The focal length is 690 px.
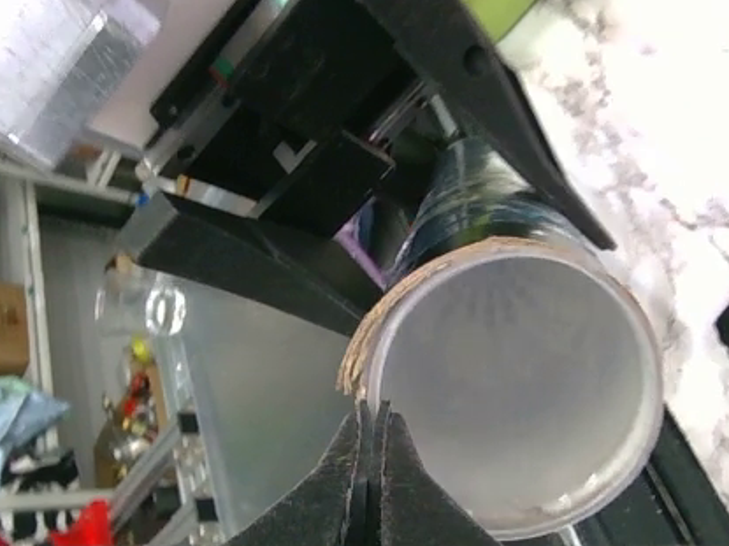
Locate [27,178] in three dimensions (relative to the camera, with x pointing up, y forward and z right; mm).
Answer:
(341, 2622, -1231)

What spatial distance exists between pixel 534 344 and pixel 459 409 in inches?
1.03

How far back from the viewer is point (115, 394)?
2477 mm

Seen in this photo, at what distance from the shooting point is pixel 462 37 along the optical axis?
0.188 meters

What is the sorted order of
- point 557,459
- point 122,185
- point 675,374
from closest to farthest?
point 557,459 < point 675,374 < point 122,185

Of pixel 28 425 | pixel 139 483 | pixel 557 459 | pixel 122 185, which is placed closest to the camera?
pixel 557 459

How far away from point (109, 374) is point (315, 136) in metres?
2.516

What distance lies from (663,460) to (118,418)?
2.113m

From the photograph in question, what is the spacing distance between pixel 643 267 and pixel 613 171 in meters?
0.071

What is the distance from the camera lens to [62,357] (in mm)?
2459

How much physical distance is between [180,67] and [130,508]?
0.921 m

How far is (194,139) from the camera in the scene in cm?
19.8

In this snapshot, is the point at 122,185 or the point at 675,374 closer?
the point at 675,374

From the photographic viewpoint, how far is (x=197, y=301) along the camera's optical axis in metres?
0.931

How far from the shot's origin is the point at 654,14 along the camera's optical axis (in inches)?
17.89

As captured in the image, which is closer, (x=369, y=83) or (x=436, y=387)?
(x=436, y=387)

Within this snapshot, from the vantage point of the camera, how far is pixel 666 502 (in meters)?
0.391

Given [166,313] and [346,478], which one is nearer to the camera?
[346,478]

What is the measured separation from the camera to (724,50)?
0.411 metres

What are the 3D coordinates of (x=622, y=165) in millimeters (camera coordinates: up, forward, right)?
(71, 454, 171)

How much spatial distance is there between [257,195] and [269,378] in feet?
1.786

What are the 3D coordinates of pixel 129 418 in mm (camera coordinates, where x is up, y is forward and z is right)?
(-467, 2210, -749)

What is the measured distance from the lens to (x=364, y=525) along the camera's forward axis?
86mm
